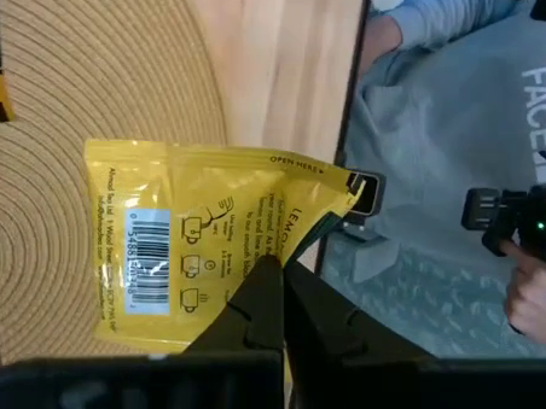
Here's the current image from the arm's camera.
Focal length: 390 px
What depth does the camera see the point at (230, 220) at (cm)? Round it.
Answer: About 10 cm
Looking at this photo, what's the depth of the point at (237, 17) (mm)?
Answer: About 266 mm
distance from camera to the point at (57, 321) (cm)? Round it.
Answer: About 20 cm
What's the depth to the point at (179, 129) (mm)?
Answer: About 244 mm
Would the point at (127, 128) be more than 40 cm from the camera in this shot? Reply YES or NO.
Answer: NO
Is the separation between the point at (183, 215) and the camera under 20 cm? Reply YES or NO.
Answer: YES
